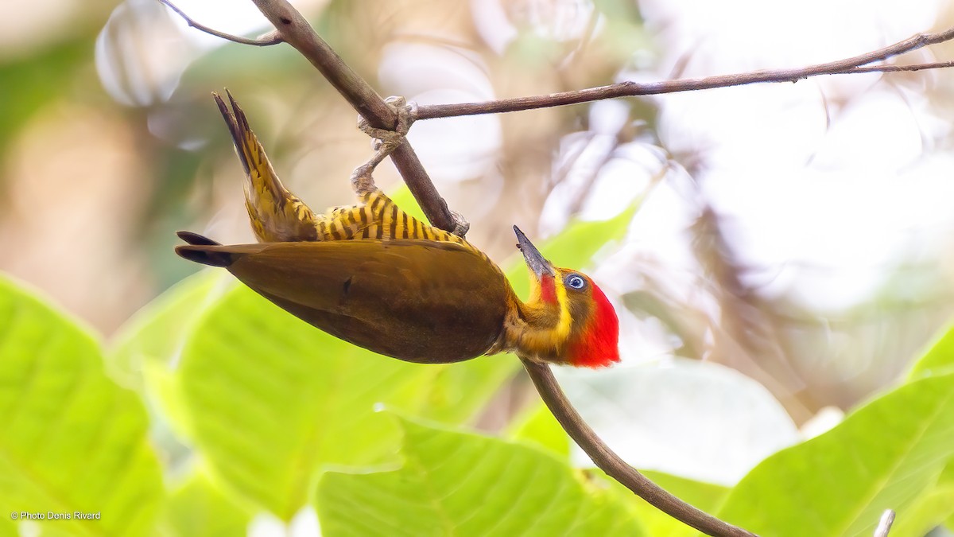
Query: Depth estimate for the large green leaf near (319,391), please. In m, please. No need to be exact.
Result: ~0.53 meters
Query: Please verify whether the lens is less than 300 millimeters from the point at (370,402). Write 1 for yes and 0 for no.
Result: 0
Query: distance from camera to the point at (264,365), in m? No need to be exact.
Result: ~0.52 meters
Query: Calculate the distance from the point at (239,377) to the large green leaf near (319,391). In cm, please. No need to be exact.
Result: ~3 centimeters
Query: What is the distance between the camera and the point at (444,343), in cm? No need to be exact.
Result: ~44 centimeters
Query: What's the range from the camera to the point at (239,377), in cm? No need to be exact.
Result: ~52 centimeters
